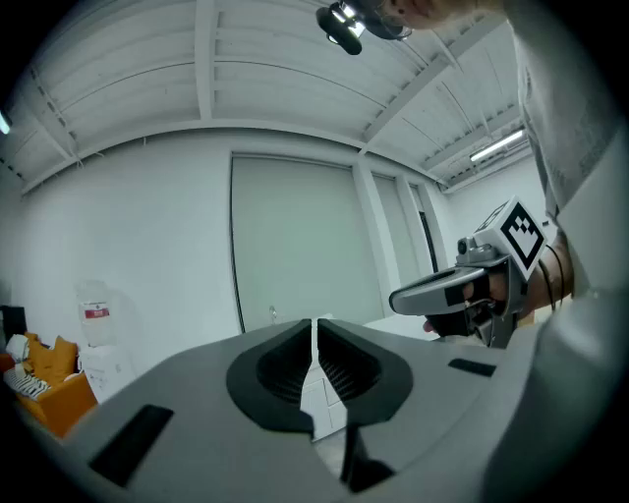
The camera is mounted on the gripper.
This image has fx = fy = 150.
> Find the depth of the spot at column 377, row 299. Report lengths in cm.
About 168.8 centimeters from the camera.
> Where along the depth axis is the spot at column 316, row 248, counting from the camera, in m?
1.504 meters.
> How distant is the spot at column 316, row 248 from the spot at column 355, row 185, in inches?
Roughly 45.3 inches.
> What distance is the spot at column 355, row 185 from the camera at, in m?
Approximately 1.959 meters.
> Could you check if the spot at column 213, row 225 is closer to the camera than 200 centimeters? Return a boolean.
True
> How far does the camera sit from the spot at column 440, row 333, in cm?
I'd estimate 12.9 centimeters.
